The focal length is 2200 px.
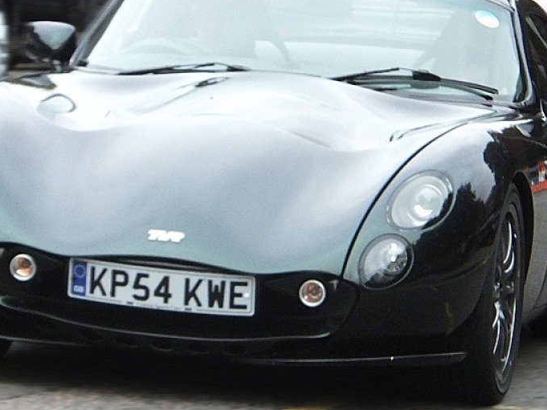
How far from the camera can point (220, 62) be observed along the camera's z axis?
271 inches

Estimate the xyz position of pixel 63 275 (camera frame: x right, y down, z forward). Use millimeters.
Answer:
(-551, 185, 5756)

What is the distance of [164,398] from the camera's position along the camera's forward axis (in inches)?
233

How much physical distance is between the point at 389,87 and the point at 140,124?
92cm

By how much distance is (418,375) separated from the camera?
6128 millimetres

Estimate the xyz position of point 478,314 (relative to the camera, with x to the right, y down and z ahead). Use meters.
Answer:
(0.55, 0.29, 5.90)

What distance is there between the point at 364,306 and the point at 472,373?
0.45m

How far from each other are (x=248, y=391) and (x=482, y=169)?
892 mm

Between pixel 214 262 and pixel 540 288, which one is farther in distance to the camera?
pixel 540 288

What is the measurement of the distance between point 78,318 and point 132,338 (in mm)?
158

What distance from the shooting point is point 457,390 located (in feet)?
19.9

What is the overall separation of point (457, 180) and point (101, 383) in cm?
114

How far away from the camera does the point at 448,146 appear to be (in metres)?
6.02

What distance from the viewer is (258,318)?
570 cm

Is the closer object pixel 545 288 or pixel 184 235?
pixel 184 235

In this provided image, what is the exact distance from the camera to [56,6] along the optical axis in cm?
1816

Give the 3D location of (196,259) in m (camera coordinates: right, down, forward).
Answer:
(-0.20, 0.14, 5.68)

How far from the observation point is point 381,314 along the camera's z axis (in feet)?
18.8

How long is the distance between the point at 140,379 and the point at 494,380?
988 mm

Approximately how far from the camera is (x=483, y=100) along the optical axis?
22.4ft

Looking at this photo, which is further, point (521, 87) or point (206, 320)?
point (521, 87)
